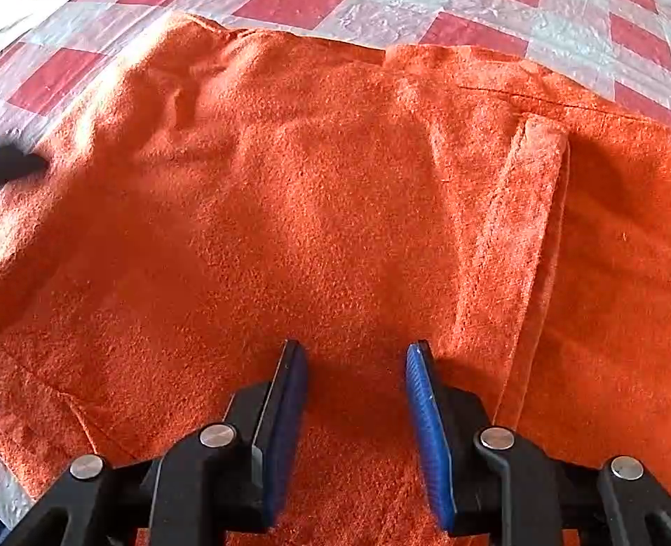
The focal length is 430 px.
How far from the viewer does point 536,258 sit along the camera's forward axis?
0.13 m

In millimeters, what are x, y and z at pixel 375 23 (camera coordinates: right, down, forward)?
(22, -144, 224)

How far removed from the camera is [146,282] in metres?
0.14

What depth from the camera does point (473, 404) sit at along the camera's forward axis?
0.300ft

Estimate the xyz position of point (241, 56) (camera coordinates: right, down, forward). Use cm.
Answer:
(-4.4, -9.8, 17.9)

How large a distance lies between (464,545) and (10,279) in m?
0.18

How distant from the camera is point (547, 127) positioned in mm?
151

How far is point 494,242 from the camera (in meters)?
0.14

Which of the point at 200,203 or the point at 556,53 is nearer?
the point at 200,203

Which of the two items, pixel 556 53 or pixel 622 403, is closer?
pixel 622 403

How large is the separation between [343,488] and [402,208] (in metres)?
0.10

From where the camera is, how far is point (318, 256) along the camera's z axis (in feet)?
0.48

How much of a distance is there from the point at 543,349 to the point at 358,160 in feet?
0.31

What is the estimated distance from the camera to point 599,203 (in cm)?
15.0

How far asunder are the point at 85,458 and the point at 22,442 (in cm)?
7.5

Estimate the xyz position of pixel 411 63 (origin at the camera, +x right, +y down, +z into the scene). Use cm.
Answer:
(3.4, -9.4, 17.8)

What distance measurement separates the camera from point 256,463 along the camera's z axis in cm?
7.7

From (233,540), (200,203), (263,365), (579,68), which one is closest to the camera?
(233,540)

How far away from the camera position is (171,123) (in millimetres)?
172

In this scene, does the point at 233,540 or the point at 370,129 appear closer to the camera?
the point at 233,540

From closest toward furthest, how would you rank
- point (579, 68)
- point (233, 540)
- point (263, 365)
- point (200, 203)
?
1. point (233, 540)
2. point (263, 365)
3. point (200, 203)
4. point (579, 68)

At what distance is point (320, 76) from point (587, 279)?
5.30 inches

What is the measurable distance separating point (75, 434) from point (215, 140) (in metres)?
0.12
